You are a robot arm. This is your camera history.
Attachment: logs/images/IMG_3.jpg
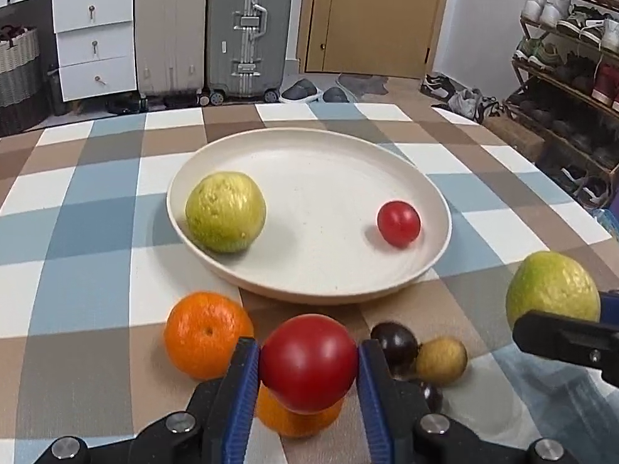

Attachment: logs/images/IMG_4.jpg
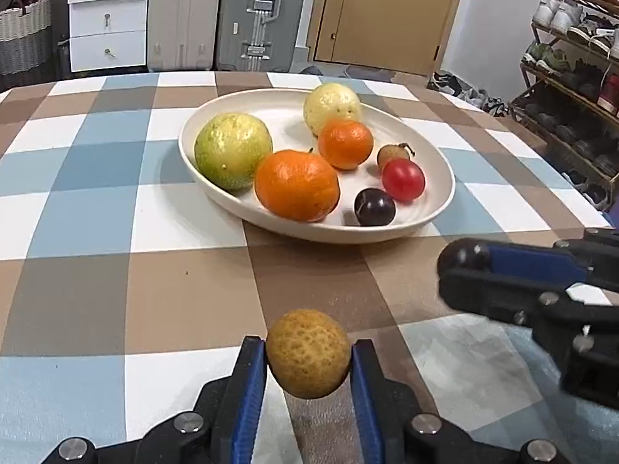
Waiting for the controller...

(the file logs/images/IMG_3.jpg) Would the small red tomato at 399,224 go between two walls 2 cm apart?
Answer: No
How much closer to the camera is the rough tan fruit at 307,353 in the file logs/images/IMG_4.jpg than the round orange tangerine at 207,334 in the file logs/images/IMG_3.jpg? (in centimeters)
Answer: 8.1 cm
